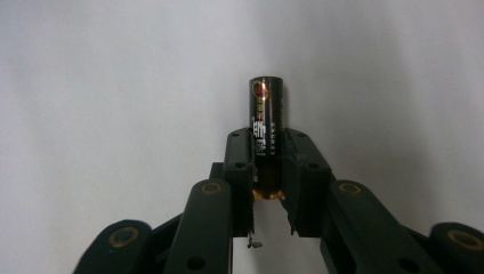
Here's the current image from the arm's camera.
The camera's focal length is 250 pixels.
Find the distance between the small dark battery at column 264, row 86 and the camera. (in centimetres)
Roughly 8.8 centimetres from the viewpoint.

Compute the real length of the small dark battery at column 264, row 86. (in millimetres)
Somewhere around 44 millimetres.

